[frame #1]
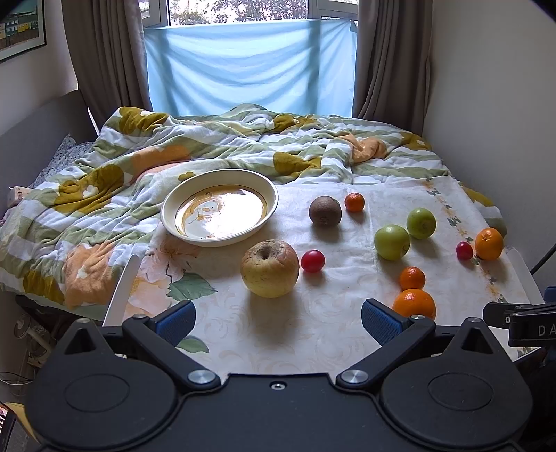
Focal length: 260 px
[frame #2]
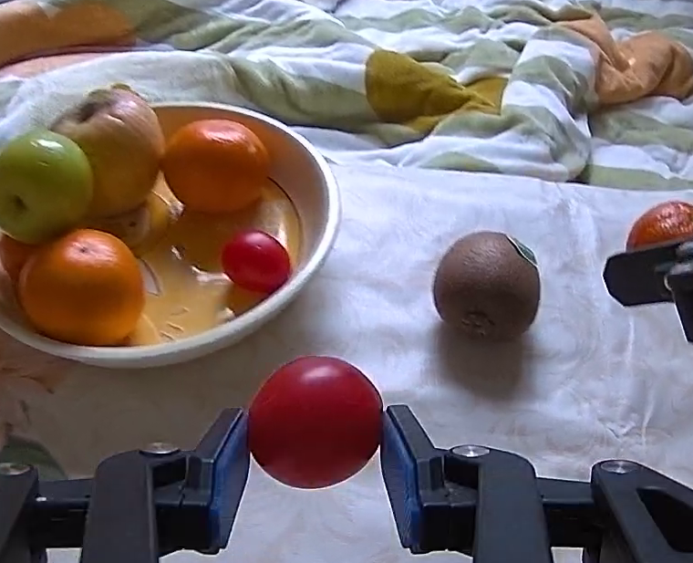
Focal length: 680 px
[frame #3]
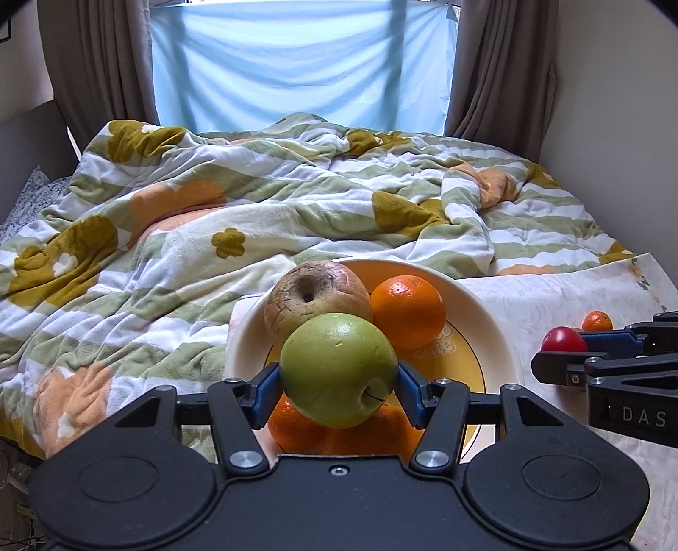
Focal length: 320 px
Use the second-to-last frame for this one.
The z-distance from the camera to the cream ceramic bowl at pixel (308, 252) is 12.9 inches.
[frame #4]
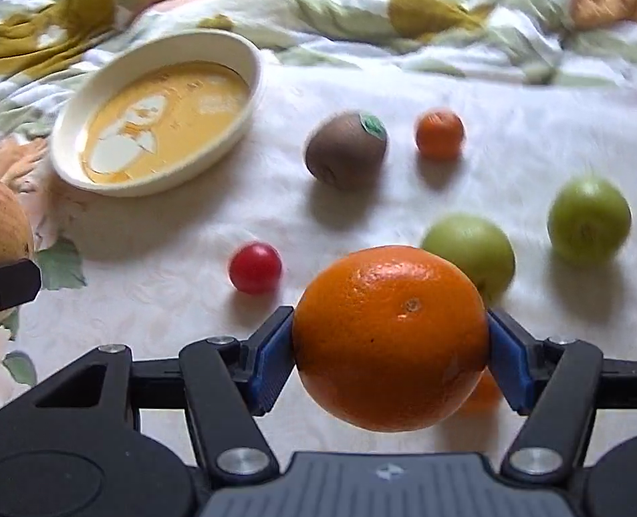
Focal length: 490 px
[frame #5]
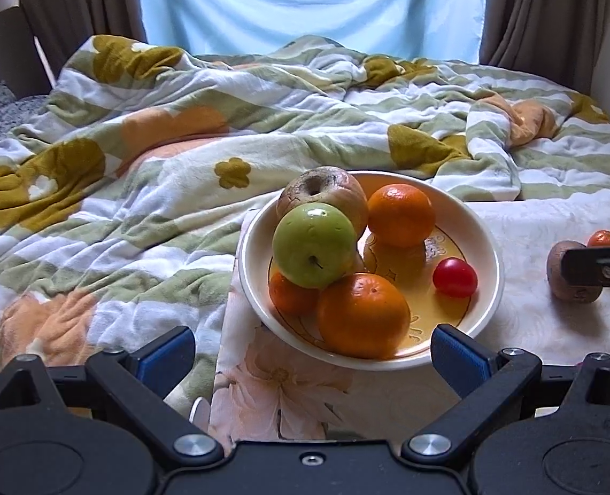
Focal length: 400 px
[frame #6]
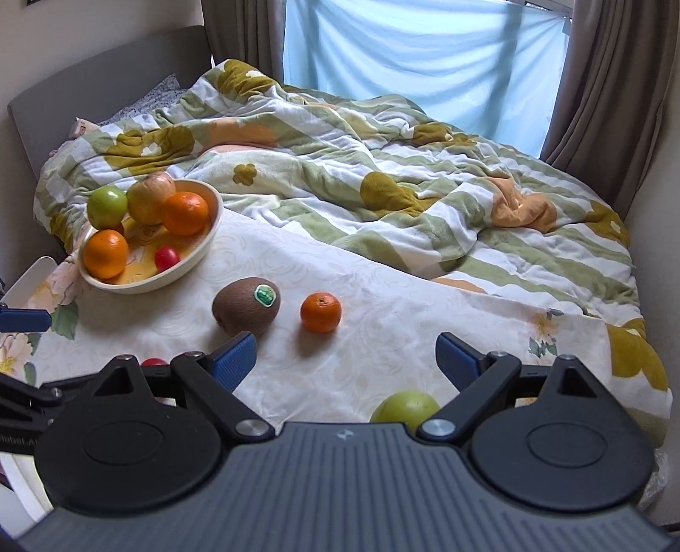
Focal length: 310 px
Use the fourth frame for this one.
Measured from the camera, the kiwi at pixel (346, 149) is 12.2 inches away.
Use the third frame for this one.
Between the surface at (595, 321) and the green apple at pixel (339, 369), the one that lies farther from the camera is the surface at (595, 321).
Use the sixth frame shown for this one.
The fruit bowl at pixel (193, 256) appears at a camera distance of 11.2 inches.
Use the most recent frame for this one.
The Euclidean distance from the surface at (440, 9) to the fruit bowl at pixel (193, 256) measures 52.9 inches.
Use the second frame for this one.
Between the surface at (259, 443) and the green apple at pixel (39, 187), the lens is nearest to the surface at (259, 443).
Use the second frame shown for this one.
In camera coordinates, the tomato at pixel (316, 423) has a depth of 5.4 inches.
